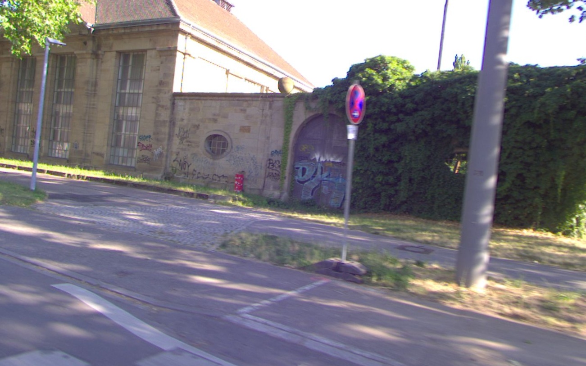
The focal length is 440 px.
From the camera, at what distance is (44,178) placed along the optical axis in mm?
21049

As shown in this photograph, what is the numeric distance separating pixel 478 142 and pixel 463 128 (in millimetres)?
9930

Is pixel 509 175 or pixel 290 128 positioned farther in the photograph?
pixel 290 128

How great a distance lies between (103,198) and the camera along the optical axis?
15.1 meters

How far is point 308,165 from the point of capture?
19648 mm

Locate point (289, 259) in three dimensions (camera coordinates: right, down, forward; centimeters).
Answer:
(-6, 129, 780)

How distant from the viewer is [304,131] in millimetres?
19754

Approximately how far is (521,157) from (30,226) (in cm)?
1404

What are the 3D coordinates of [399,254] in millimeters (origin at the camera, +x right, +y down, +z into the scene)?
(2251, 1449, 9368)

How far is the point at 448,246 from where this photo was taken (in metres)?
11.2

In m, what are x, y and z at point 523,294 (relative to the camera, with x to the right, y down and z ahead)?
(3.46, 1.62, 6.68)

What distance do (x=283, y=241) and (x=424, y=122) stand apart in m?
9.42

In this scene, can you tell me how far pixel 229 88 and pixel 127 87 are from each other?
5.78 m

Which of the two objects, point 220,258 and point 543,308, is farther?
point 220,258

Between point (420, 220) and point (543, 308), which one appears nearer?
point (543, 308)

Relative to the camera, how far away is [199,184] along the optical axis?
2194 centimetres

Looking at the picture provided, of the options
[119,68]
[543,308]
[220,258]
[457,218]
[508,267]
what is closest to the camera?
[543,308]

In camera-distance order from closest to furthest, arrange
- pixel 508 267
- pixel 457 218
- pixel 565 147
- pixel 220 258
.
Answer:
pixel 220 258 < pixel 508 267 < pixel 565 147 < pixel 457 218

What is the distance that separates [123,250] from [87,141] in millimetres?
20551

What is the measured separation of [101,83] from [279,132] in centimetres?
1239

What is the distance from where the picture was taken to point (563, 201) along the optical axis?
1438 centimetres

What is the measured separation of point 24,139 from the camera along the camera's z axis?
29288mm

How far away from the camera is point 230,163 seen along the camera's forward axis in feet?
69.5
